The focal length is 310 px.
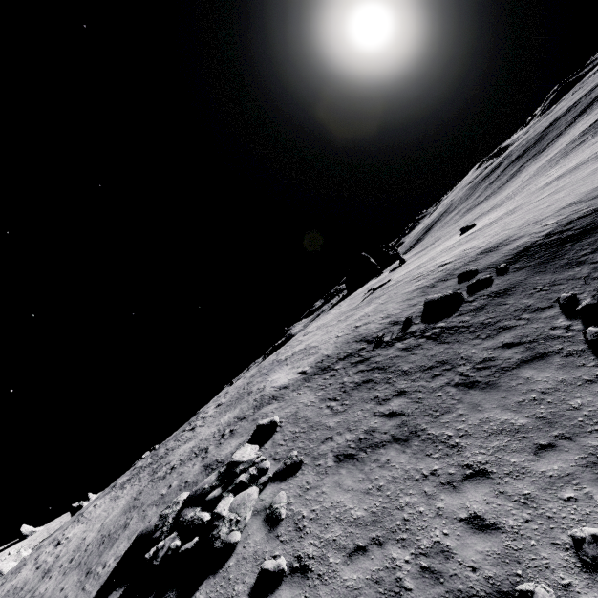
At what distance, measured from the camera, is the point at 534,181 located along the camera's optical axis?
40840mm

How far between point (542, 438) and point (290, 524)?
6.08m

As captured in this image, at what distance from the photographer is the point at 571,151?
40090 mm

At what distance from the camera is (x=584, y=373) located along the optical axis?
7.08 metres

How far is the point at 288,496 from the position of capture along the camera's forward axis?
8741mm

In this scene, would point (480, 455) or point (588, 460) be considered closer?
point (588, 460)

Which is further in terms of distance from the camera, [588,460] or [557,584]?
[588,460]

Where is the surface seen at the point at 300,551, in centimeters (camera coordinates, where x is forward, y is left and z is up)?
(686, -3, -569)

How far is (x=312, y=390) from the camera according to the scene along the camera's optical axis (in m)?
15.1

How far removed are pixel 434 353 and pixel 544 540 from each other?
7.14 meters

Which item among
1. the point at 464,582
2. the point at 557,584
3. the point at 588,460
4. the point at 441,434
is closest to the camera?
the point at 557,584

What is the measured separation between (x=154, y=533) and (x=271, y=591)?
19.5ft

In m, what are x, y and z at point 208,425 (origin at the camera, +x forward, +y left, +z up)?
(23.44, 6.94, -9.76)

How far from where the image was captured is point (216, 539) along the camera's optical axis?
8228 millimetres

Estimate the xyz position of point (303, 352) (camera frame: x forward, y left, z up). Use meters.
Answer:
(24.45, -0.35, -4.35)

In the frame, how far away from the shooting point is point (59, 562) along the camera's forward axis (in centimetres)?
1472

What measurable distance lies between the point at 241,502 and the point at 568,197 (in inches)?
920

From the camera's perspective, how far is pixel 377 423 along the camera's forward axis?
380 inches

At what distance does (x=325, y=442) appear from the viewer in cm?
1025

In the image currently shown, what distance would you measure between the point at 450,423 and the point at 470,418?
0.50 meters

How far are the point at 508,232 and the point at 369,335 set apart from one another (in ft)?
35.8

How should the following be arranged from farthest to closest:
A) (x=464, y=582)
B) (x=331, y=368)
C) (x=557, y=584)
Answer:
(x=331, y=368)
(x=464, y=582)
(x=557, y=584)

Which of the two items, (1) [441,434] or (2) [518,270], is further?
(2) [518,270]
